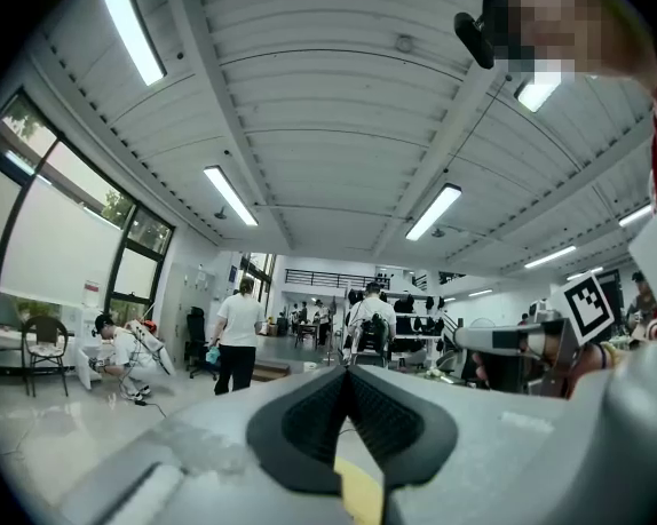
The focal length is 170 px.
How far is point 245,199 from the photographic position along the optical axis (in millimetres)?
2453

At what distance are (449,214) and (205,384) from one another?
430.3cm

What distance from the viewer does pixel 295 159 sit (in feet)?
5.730

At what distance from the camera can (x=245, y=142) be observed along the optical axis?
4.899 feet

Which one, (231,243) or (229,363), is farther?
(231,243)

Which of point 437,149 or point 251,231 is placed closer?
point 437,149

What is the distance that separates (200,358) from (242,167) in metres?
2.827

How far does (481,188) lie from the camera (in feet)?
5.144

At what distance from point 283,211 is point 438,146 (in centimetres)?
225.0

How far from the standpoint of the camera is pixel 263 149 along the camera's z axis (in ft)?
5.329

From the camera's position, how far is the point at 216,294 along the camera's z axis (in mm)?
3358

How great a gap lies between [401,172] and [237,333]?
2.444 meters

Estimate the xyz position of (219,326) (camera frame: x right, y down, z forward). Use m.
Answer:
(-1.148, 0.648, 1.577)

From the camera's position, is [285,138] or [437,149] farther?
[285,138]

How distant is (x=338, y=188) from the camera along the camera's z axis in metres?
2.104

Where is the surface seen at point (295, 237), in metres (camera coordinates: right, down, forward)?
(-0.672, -0.522, 3.538)

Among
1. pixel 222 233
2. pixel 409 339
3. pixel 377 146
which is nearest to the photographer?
pixel 377 146

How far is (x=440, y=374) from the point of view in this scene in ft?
4.443

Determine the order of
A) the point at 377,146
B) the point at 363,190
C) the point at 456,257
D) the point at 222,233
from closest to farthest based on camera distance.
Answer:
the point at 377,146, the point at 363,190, the point at 456,257, the point at 222,233

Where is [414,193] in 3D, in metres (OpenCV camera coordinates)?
(0.979, -0.806, 1.792)

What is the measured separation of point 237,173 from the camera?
6.393ft

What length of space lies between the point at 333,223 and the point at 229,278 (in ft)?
10.272

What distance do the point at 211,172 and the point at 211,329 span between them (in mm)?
2897
